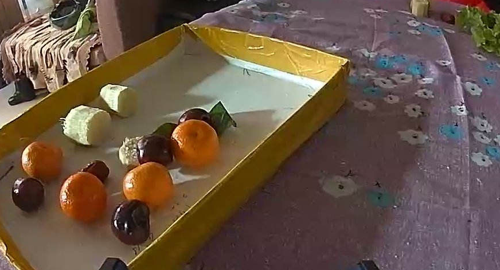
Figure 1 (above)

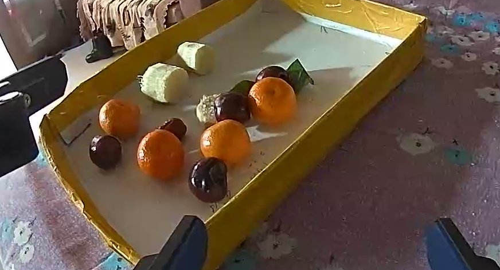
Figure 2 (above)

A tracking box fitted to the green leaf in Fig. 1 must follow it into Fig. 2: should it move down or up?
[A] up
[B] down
[A]
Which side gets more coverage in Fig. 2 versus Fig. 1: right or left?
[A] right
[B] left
[B]
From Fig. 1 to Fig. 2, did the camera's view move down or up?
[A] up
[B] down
[B]
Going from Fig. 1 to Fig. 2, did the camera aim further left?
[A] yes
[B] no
[A]
